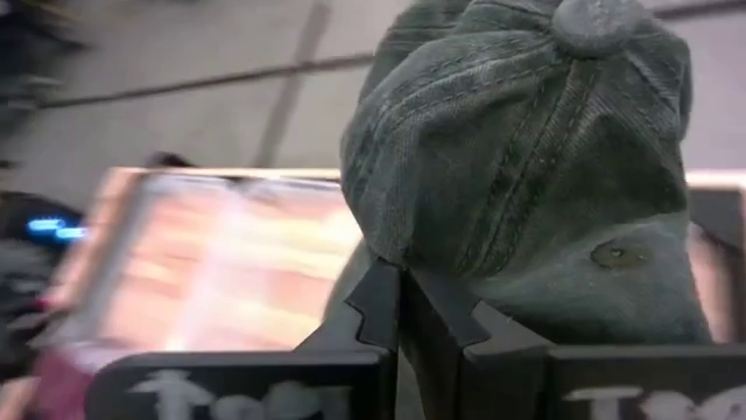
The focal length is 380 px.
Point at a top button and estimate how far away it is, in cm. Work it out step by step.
Location: (595, 23)
Edge pixels: (551, 29), (637, 29)
Size in pixels = 637 − 551 = 86 px
Real size ≈ 2.2 cm
Depth = focal length × real size / size in pixels = 380 × 2.2 / 86 = 9.7 cm
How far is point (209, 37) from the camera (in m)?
2.830
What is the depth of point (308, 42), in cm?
232.8
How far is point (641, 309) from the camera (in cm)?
10.0
